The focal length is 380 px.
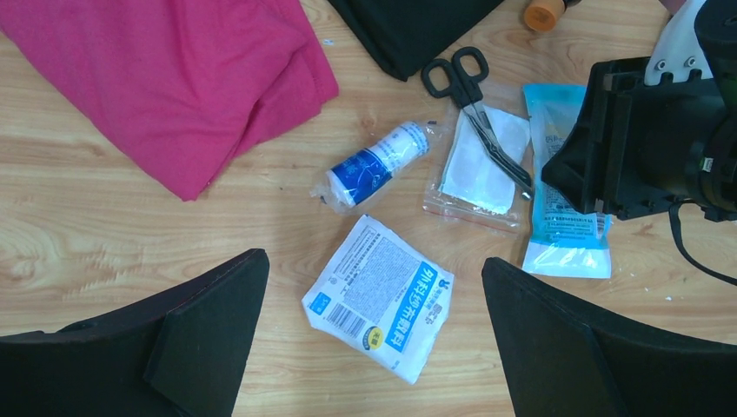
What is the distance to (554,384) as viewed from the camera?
88mm

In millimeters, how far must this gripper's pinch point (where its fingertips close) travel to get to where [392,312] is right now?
162

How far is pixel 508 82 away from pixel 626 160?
0.147 meters

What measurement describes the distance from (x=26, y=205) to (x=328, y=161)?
22.6 cm

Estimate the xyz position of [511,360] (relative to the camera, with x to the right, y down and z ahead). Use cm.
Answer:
(4.2, 4.6, 11.5)

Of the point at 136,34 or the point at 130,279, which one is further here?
the point at 130,279

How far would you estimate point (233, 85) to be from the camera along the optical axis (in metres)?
0.273

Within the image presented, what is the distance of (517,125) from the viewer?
0.331 metres

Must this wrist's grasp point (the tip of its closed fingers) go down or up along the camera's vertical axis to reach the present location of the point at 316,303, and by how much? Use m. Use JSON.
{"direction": "down", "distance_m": 0.052}

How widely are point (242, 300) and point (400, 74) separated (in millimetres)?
244

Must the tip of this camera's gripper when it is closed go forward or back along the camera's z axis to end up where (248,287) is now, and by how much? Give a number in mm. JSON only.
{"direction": "back", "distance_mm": 21}

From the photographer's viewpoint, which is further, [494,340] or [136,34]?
[494,340]

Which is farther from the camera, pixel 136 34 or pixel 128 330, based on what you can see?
pixel 136 34

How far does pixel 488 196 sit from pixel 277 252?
0.184 metres

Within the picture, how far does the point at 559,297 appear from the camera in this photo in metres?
0.096

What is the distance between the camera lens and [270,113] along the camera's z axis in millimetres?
284

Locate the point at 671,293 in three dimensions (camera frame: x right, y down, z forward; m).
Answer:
(0.289, 0.079, 0.362)

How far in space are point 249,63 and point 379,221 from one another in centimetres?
15.2

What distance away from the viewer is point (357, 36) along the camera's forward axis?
307 mm

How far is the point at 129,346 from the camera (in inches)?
2.62

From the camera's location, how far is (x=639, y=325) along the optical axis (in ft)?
0.263

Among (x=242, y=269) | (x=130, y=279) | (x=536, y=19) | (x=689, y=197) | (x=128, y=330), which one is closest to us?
(x=128, y=330)

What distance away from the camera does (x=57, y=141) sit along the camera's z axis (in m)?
0.279

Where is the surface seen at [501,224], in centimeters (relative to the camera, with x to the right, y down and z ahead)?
(11.1, 1.1, 33.1)

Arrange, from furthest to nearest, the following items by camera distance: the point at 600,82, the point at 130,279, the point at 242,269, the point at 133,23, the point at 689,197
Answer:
1. the point at 130,279
2. the point at 133,23
3. the point at 600,82
4. the point at 689,197
5. the point at 242,269

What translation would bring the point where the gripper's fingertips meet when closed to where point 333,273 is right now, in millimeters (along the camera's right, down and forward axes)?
(-32, 29, 144)

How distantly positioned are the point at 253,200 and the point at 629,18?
15.39 inches
